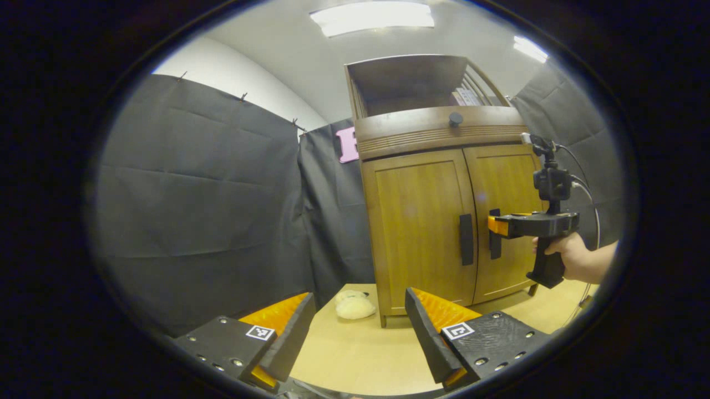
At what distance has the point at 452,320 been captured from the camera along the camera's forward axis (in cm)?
6.8

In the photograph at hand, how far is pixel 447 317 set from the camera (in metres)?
0.07

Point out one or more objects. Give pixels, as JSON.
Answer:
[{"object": "round knob", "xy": [455, 118]}, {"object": "wooden double-door shoe cabinet", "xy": [444, 221]}]
